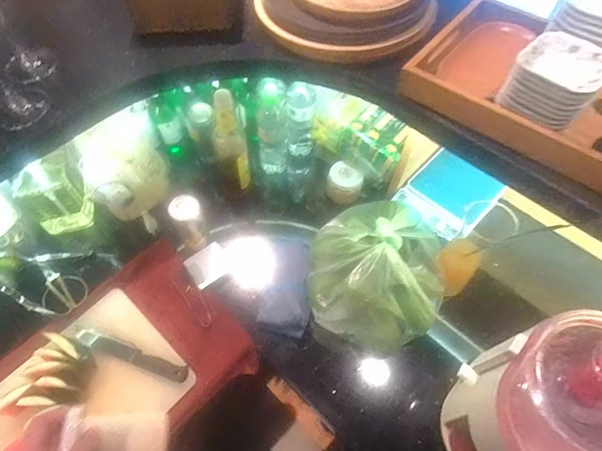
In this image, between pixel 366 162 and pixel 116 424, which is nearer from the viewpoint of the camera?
pixel 116 424

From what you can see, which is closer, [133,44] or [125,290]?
[133,44]

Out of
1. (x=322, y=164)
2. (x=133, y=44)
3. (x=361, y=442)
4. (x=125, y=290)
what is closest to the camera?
(x=133, y=44)

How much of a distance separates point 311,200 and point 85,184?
545mm

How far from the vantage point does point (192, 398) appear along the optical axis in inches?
25.80

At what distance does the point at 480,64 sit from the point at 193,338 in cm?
63.3

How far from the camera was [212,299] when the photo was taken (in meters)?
0.738

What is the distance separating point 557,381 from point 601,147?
11.54 inches

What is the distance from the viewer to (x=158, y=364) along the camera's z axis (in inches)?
25.75

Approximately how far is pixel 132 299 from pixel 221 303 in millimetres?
172

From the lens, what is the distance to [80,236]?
2.716 ft

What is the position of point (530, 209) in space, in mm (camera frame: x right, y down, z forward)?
(467, -32, 847)

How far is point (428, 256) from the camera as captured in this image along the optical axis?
70.1 cm

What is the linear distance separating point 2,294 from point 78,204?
22.1 cm

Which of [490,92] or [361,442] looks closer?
[490,92]

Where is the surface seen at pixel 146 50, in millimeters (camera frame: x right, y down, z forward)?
(-253, -286, 618)

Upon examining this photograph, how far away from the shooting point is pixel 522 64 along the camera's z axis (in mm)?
471

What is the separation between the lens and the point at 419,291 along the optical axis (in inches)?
25.59

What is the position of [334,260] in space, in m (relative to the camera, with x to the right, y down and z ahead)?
(0.056, 0.062, 0.694)

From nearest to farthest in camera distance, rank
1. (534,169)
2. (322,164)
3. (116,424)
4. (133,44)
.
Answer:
(116,424) → (534,169) → (133,44) → (322,164)

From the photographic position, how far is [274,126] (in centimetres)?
76.5

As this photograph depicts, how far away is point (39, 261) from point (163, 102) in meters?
0.409

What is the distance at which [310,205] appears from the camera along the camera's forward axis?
105.8 centimetres
